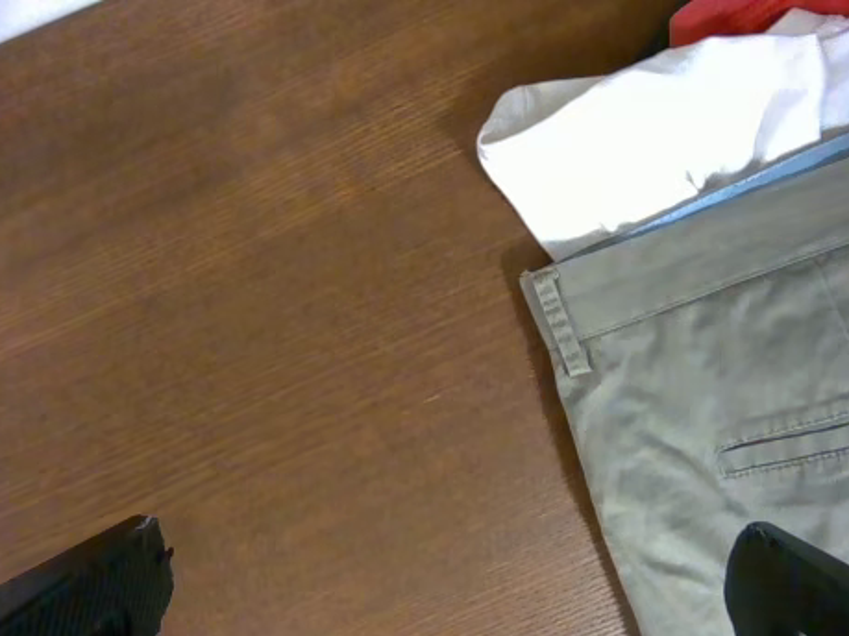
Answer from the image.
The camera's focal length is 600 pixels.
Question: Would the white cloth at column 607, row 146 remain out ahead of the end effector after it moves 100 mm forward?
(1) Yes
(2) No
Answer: 1

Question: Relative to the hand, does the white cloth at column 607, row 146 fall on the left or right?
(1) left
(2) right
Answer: 2

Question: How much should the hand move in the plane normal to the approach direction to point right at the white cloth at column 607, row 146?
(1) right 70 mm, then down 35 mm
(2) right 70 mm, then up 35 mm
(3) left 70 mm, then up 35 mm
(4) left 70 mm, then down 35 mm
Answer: 2

